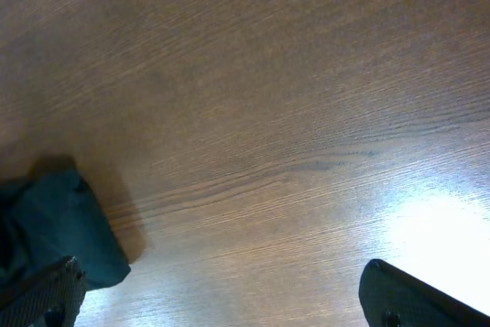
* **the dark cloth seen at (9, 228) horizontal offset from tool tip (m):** left by 0.274
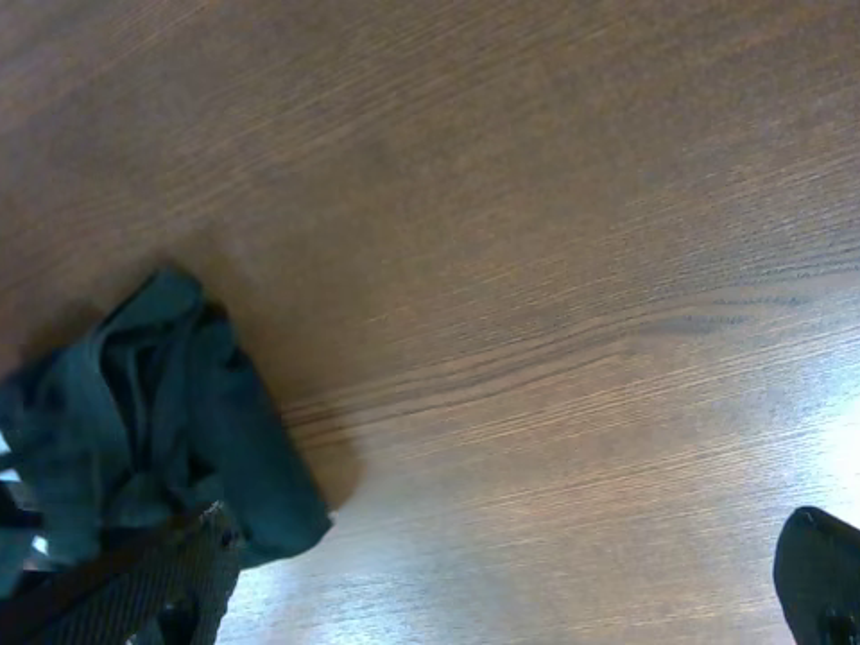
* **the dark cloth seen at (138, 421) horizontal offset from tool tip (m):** left by 0.235
